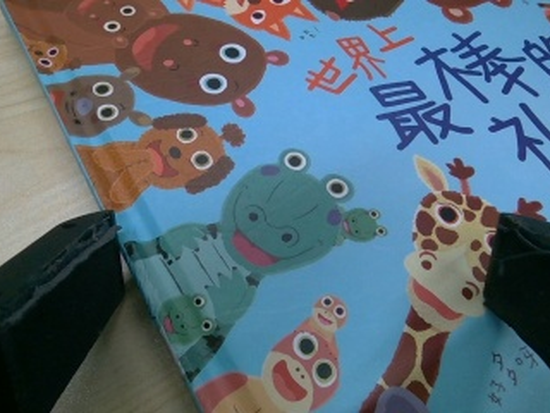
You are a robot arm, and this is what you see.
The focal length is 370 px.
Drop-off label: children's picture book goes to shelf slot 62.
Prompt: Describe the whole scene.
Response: A children's picture book with a blue cover lies on a light-coloured surface. The cover shows smiling cartoon animals, including a green crocodile and a giraffe, along with Chinese writing. A dark gripper finger reaches in from each side of the photo.

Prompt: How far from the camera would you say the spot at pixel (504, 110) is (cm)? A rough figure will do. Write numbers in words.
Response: Twelve centimetres

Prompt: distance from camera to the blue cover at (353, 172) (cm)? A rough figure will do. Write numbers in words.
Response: Ten centimetres

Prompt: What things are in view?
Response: A picture book with cartoon animals on its cover, a pale tabletop, and two dark gripper fingers.

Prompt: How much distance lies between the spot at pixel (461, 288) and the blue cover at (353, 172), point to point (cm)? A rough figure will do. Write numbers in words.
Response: Four centimetres

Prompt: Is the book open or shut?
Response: Shut

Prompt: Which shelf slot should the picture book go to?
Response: Slot 62

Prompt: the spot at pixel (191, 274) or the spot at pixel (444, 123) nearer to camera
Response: The spot at pixel (191, 274)

